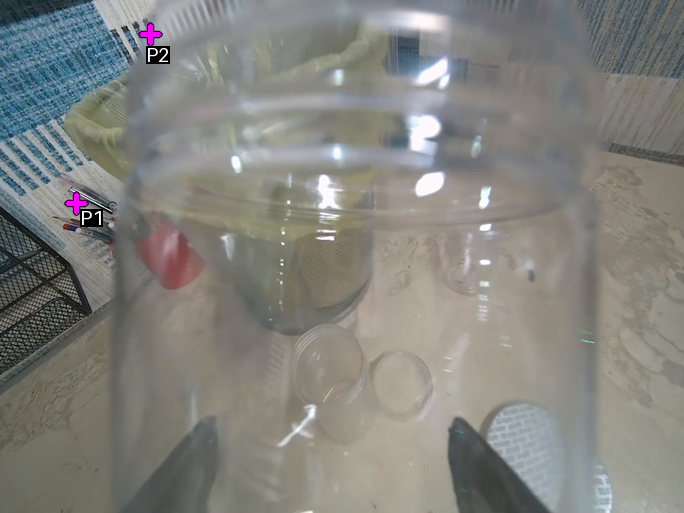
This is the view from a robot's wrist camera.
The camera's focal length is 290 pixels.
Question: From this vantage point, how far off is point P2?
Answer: Roughly 36.0 centimetres.

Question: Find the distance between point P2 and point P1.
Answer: Roughly 24.9 centimetres.

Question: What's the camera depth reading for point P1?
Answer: Roughly 41.3 centimetres.

